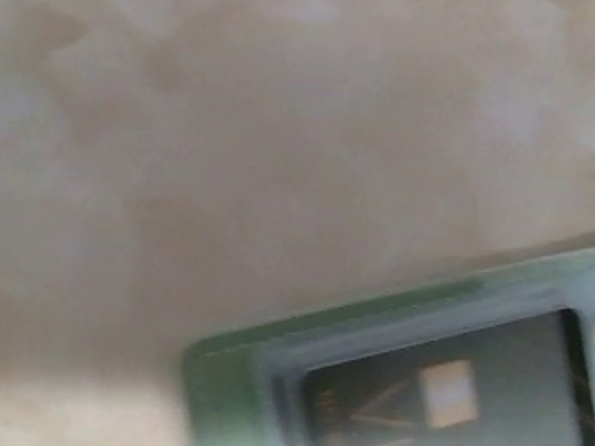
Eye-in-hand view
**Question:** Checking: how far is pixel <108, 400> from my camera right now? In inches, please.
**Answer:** It's 5.5 inches away.

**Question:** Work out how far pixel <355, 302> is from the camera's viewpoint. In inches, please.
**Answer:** Its depth is about 5.7 inches.

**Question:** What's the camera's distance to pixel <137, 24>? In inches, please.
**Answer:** Pixel <137, 24> sits about 5.4 inches away.

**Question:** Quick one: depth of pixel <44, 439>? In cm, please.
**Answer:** 13.9 centimetres, roughly.

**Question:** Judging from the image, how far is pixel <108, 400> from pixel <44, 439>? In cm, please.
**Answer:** 1.4 centimetres or so.

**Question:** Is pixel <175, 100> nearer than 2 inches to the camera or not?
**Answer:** no

